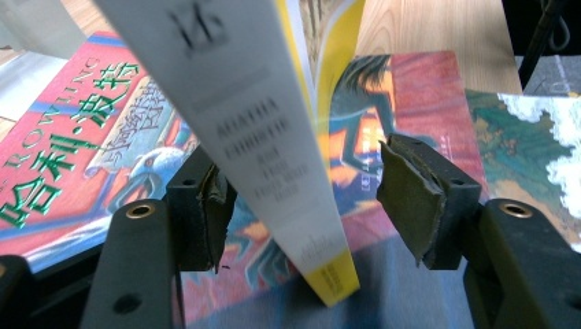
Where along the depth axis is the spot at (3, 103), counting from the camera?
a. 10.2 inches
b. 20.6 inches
a. 10.2 inches
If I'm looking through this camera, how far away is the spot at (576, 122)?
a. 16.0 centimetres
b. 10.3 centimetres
a. 16.0 centimetres
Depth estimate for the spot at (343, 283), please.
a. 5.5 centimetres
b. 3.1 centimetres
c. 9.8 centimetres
c. 9.8 centimetres
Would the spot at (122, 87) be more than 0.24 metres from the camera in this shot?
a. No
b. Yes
a. No
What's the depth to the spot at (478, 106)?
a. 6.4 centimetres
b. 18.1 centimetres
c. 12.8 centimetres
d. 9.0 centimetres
b. 18.1 centimetres
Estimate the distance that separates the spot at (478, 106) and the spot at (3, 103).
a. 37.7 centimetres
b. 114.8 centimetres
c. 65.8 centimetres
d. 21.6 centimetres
a. 37.7 centimetres
